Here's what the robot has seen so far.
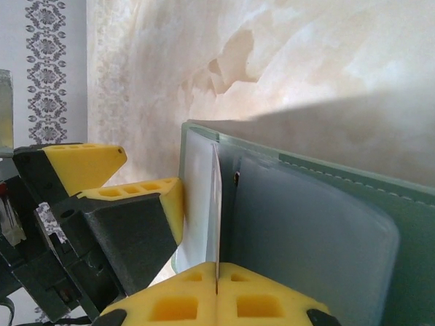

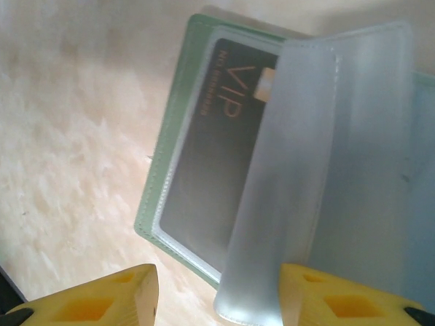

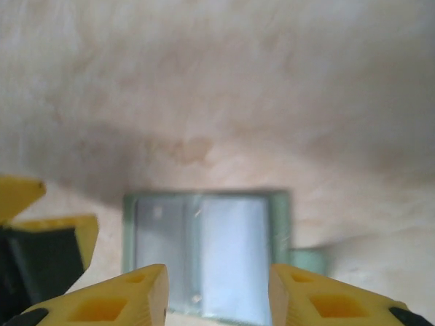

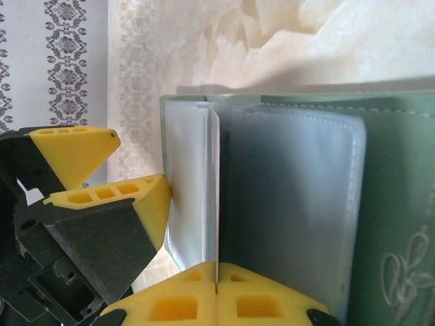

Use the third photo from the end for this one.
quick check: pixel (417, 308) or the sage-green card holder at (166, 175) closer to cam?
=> pixel (417, 308)
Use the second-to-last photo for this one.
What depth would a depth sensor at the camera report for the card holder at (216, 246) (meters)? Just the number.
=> 0.236
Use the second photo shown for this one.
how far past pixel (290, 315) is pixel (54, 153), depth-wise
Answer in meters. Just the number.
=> 0.119
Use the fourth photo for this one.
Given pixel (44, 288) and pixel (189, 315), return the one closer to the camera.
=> pixel (189, 315)
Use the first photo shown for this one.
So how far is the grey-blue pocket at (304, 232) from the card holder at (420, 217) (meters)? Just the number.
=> 0.032
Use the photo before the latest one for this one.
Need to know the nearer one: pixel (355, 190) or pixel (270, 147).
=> pixel (355, 190)
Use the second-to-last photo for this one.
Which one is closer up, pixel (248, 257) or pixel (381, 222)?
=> pixel (381, 222)
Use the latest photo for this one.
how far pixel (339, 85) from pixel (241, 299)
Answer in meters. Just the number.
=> 0.059
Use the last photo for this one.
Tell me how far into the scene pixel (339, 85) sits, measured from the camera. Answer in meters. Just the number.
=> 0.072
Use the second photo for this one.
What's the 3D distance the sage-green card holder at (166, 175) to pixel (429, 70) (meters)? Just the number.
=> 0.107
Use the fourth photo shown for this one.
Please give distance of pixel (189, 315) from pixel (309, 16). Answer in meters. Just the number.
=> 0.087
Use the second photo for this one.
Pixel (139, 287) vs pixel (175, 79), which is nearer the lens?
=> pixel (139, 287)
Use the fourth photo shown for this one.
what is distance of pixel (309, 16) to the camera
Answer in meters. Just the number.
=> 0.081
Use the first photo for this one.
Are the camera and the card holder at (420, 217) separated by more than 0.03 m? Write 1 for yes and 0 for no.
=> 1
